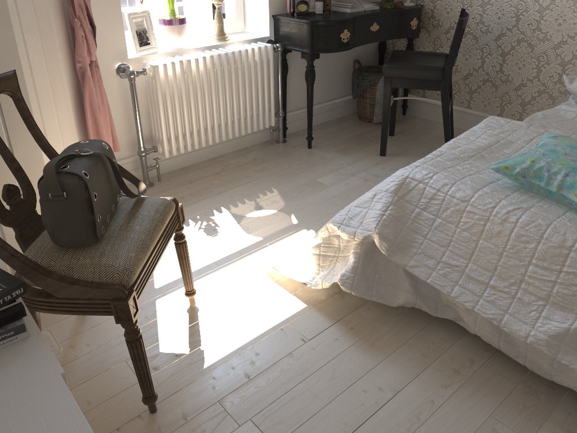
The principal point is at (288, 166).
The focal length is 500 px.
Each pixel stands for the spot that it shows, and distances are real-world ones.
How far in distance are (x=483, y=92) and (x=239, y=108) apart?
167 cm

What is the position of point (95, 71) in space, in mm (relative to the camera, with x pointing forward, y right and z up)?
(2099, -815, 401)

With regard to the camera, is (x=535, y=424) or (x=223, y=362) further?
(x=223, y=362)

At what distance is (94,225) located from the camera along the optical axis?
135cm

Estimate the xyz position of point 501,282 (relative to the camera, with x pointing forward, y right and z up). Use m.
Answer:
(1.49, 0.64, -0.35)

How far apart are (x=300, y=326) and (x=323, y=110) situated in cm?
218

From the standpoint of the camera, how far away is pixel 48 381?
1000mm

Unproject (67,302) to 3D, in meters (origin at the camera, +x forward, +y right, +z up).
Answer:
(1.29, -0.57, -0.35)

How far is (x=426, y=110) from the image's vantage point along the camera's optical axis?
3747mm

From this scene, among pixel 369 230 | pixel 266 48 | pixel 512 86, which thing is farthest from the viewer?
pixel 512 86

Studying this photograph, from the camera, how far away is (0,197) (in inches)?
69.9

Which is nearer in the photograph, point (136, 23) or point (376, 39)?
point (136, 23)

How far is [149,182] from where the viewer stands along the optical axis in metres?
2.78

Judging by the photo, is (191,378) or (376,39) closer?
(191,378)

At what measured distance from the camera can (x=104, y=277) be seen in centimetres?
129

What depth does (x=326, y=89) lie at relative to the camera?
12.0 feet

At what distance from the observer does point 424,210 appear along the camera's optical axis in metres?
1.70

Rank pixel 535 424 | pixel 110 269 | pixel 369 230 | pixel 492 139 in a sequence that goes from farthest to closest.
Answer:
pixel 492 139 > pixel 369 230 > pixel 535 424 > pixel 110 269

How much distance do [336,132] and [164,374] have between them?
89.6 inches

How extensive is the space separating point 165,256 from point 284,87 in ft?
5.02

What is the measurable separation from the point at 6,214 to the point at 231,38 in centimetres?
200

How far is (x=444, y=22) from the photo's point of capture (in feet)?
11.3

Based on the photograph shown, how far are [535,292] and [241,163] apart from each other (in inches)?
77.2
